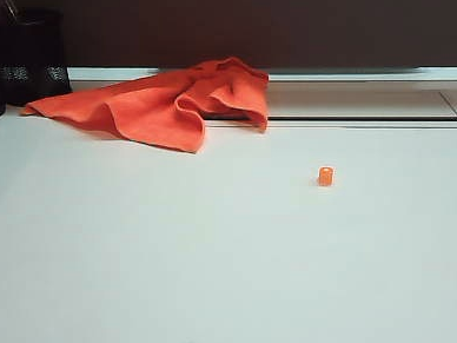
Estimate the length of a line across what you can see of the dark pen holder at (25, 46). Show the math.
Actual size ≈ 10.9 cm
Edges: (21, 12), (39, 98)
Size in pixels = √((39 - 21)² + (98 - 12)²) = 88 px
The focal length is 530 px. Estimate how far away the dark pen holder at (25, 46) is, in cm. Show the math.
Distance from the camera = focal length · actual size / size in pixels = 530 · 10.9 / 88 = 65.6 cm
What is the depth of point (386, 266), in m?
0.37
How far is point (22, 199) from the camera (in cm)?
45.5
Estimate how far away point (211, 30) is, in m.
0.68
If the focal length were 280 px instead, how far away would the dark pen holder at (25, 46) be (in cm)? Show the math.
Distance from the camera = focal length · actual size / size in pixels = 280 · 10.9 / 88 = 34.7 cm
